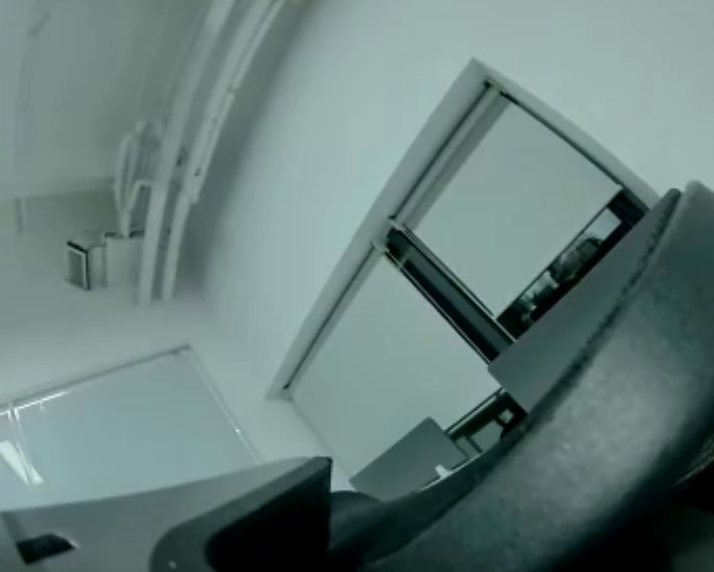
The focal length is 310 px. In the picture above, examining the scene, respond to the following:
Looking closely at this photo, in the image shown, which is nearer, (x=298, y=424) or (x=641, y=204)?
(x=641, y=204)

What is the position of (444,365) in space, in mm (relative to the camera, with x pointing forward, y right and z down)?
(1293, 372, 342)

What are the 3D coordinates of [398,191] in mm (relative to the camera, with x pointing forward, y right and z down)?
(1276, 164, -389)

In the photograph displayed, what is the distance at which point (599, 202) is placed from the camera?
864 millimetres

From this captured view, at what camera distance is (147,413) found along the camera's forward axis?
1.65 m

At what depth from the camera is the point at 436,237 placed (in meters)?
1.28

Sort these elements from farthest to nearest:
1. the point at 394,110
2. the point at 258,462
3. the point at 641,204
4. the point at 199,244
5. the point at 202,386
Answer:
the point at 199,244
the point at 202,386
the point at 258,462
the point at 394,110
the point at 641,204

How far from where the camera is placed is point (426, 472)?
1.20 m

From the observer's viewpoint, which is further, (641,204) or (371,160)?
(371,160)

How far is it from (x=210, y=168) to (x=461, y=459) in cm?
226.8

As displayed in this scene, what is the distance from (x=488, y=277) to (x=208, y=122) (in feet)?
5.13

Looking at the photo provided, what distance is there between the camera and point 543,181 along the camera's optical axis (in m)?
0.98

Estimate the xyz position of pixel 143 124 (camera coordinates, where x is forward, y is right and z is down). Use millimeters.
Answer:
(1562, -1200, -887)

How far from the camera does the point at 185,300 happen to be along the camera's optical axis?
7.528 ft

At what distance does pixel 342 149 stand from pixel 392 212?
34.2cm

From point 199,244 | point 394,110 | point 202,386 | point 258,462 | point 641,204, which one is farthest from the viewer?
point 199,244

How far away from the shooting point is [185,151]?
1.71 metres

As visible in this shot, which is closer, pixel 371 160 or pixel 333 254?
pixel 371 160

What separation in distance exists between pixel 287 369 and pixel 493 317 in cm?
127.7

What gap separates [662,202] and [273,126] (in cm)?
169.5

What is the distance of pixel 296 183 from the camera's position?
1.53m

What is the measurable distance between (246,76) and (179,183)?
73.7 cm

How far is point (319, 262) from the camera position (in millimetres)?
1490
